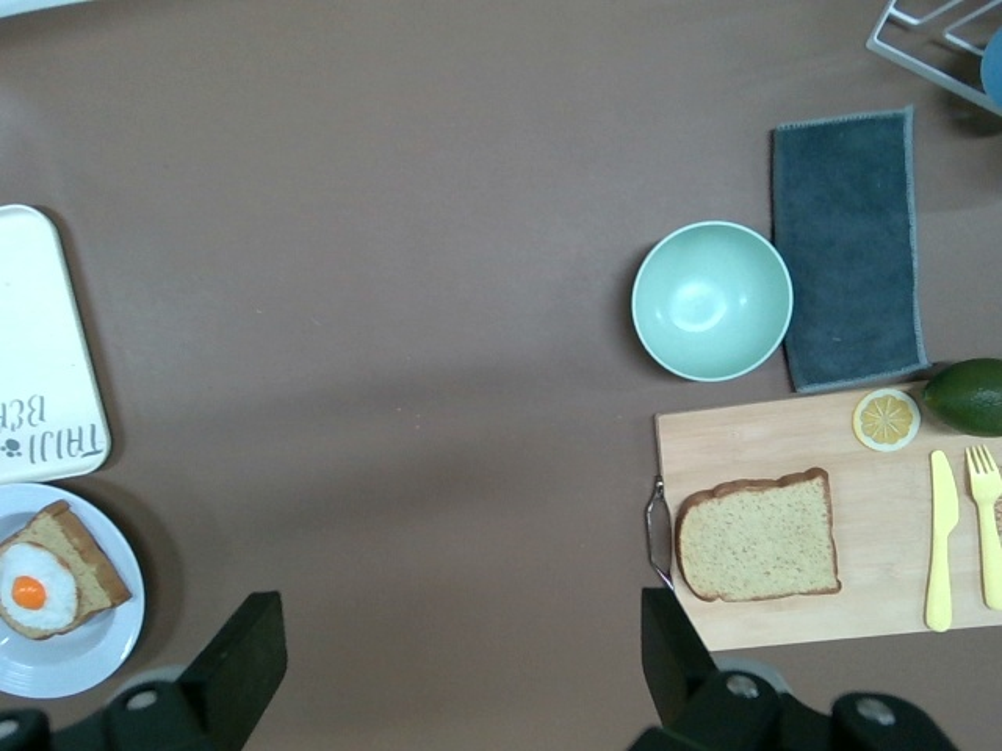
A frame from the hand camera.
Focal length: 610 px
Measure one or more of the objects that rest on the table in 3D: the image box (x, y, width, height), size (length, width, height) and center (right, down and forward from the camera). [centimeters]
1. mint green bowl: [631, 221, 161, 161], [13.4, 12.6, 4.4], [18.1, -6.3, 53.4] cm

